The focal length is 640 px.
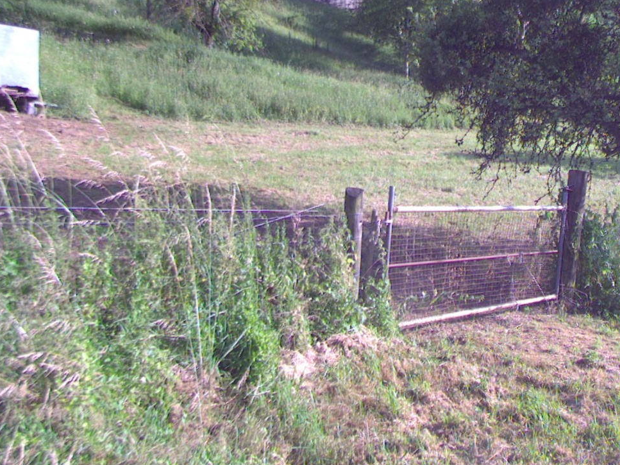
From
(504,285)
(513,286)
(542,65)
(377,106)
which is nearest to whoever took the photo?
(513,286)

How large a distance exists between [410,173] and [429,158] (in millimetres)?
3267

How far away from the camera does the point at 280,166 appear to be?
728 inches

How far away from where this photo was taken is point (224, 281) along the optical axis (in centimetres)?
487

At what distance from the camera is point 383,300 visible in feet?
24.7

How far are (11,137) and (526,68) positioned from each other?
39.8 feet

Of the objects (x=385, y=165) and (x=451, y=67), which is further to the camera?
(x=385, y=165)

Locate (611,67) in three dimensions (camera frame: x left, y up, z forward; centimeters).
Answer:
(-525, 275, 1040)

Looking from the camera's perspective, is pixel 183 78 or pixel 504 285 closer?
pixel 504 285

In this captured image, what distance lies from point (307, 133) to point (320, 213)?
1326 centimetres

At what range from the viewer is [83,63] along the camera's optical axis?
26946mm

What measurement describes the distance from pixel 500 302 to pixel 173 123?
18.9 m

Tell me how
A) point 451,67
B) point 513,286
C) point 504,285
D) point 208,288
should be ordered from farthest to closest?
point 451,67 → point 504,285 → point 513,286 → point 208,288

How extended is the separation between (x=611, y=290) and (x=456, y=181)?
1134cm

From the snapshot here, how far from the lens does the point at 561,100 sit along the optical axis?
9921 mm

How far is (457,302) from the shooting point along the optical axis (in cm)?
744

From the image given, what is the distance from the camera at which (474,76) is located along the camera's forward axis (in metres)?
11.0

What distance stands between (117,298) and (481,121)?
27.5ft

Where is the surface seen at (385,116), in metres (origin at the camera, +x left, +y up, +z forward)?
(-3.82, 5.56, 31.35)

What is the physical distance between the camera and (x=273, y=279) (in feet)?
16.5

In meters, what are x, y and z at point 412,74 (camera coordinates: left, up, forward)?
(-1.93, 2.85, 11.66)

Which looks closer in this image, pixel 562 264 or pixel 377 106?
pixel 562 264

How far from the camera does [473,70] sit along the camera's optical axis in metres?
11.5
